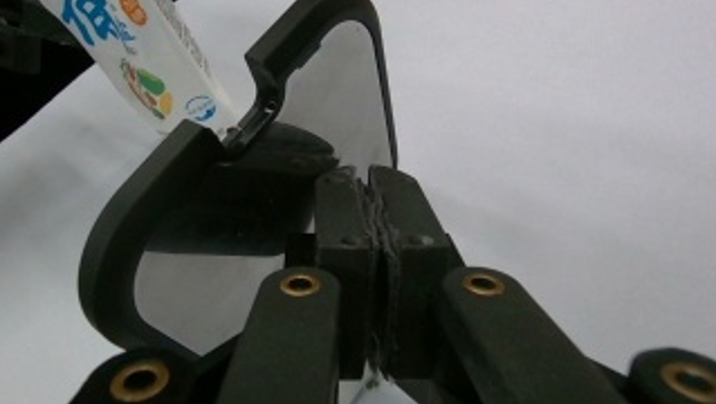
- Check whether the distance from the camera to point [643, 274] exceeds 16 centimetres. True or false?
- true
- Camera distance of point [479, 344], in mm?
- approximately 63 millimetres
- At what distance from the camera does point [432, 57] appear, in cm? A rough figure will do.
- approximately 32 centimetres
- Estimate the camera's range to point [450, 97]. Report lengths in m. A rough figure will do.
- approximately 0.29 metres
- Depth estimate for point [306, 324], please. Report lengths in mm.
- approximately 65 millimetres
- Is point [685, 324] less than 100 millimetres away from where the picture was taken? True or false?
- false
